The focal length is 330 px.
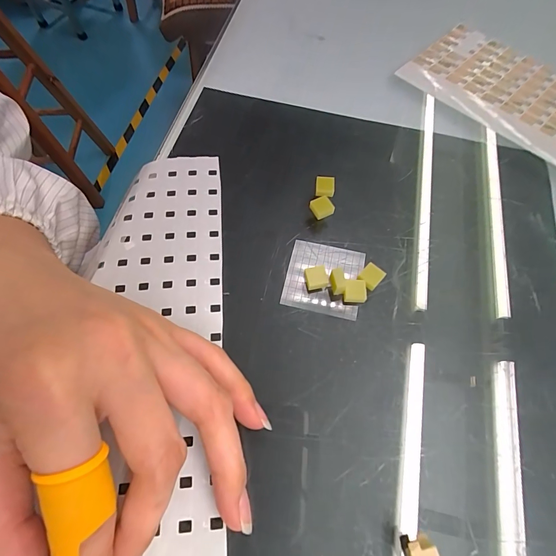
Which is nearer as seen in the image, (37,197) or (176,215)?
(176,215)

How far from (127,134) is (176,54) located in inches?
24.88

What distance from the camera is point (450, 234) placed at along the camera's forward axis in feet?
2.68

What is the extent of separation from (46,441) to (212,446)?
0.168 feet

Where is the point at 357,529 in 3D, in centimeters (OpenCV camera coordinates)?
(3.0, 9.6, 12.4)

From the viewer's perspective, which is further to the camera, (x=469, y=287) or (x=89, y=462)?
(x=469, y=287)

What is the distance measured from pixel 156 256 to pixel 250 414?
9.3 centimetres

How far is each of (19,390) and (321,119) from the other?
218 mm

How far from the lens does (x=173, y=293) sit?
0.537 feet

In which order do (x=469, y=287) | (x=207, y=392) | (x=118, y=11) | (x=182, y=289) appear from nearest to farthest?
(x=207, y=392), (x=182, y=289), (x=469, y=287), (x=118, y=11)

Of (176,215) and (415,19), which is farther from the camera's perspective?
(415,19)

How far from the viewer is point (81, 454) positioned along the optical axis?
9.2 centimetres

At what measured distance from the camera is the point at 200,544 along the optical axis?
0.400 feet

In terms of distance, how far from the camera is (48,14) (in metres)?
1.61

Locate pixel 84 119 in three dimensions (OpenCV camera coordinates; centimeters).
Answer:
(-63.8, -52.2, 107.7)

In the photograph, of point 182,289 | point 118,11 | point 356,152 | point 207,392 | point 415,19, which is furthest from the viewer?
point 118,11

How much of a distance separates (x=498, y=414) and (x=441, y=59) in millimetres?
804

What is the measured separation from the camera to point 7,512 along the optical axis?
4.06 inches

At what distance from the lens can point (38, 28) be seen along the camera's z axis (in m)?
1.67

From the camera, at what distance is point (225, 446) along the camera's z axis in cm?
11.8

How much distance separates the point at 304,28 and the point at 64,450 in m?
0.34

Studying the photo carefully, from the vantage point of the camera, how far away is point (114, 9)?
5.676 feet

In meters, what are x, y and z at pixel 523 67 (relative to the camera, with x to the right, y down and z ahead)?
(0.182, -0.156, 0.243)
